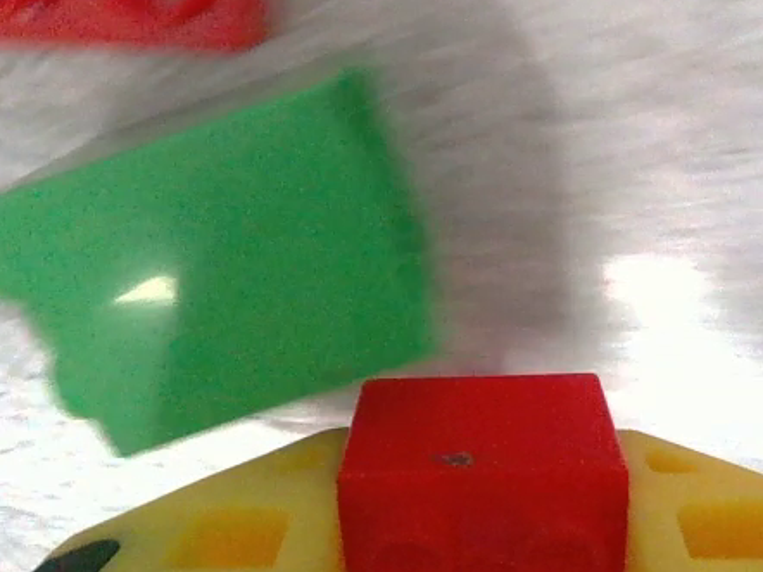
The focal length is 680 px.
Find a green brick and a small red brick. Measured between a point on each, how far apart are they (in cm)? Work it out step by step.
Green brick: pixel (204, 261), depth ≈ 6.7 cm
Small red brick: pixel (480, 465), depth ≈ 7.2 cm
Offset across the image ≈ 3.5 cm
Depth offset = 7.2 − 6.7 = 0.5 cm
Straight-line distance = √(offset across the image² + depth offset²) = √(3.5² + 0.5²) = 3.5 cm
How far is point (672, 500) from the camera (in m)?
0.07
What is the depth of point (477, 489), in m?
0.07
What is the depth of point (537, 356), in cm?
11.1
